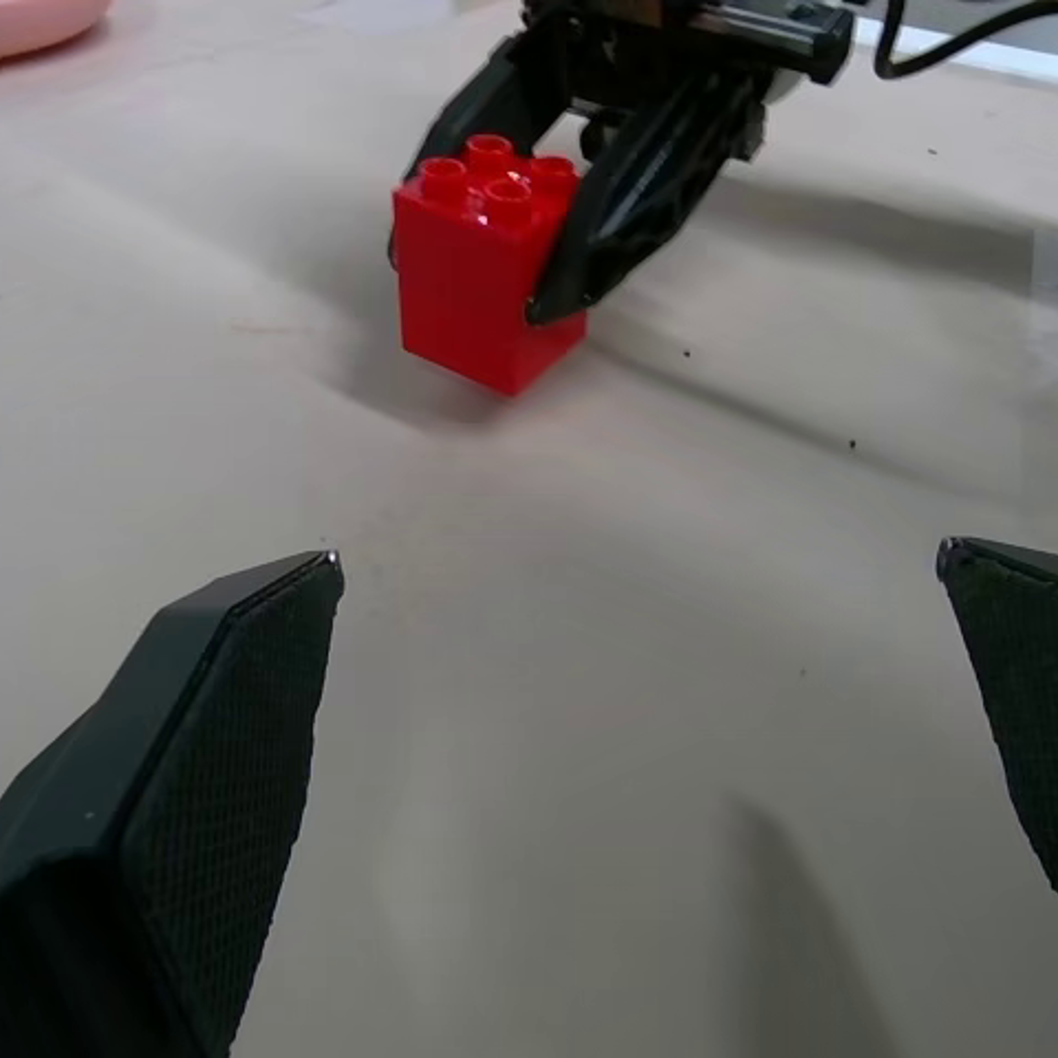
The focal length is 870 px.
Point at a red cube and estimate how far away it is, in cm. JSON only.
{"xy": [488, 252], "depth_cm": 17.0}
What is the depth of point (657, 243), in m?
0.187
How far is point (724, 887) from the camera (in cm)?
12.4
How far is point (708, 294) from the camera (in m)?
0.252
